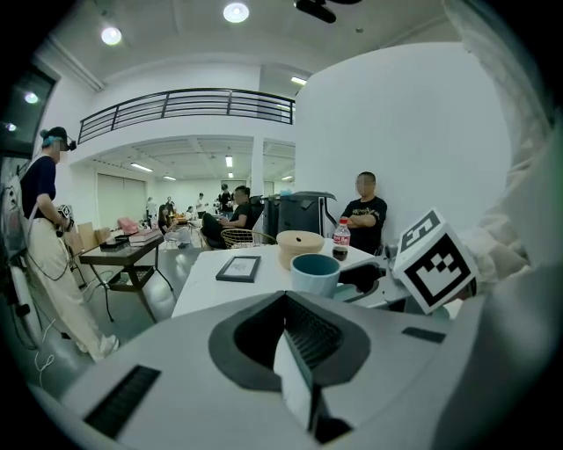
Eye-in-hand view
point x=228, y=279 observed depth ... 0.35m
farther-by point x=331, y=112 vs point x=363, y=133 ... 0.40m
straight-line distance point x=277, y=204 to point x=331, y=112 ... 1.70m
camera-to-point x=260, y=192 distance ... 2.78m
